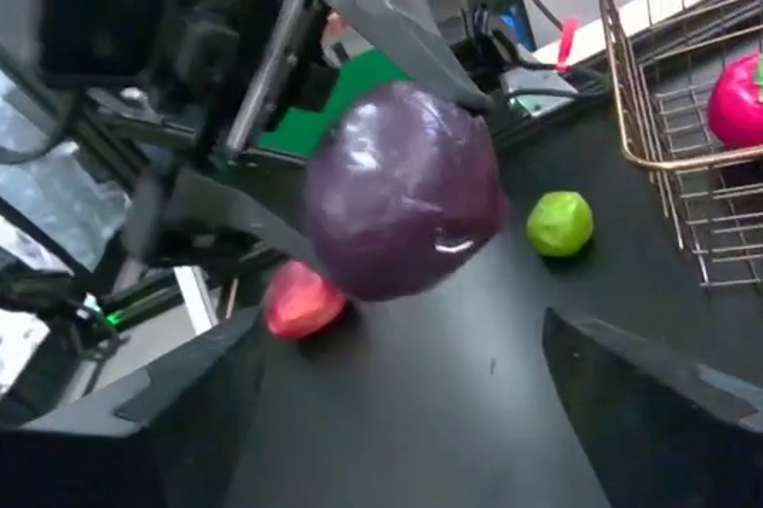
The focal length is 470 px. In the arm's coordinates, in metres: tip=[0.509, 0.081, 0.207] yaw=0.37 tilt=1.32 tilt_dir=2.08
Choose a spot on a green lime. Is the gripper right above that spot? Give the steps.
Green lime: at (560, 225)
Going straight down, the gripper lands: below the image
Gap right in the image ≈ 0.060 m
Gap up in the image ≈ 0.207 m
Image right, in the arm's axes = (cos(yaw), sin(yaw)) = (cos(0.37), sin(0.37)) = (0.932, 0.362)
Image up, in the arm's axes = (-sin(yaw), cos(yaw)) = (-0.362, 0.932)
Move = gap right × image right + gap up × image up = 0.060 × (0.932, 0.362) + 0.207 × (-0.362, 0.932) = (-0.019, 0.215) m
Goal = tip + move = (0.509, 0.081) + (-0.019, 0.215) = (0.490, 0.296) m
Distance to move = √((-0.019)² + 0.215²) = 0.216 m
Lined up (within 0.02 m)? 0.216 ≥ 0.02, so no
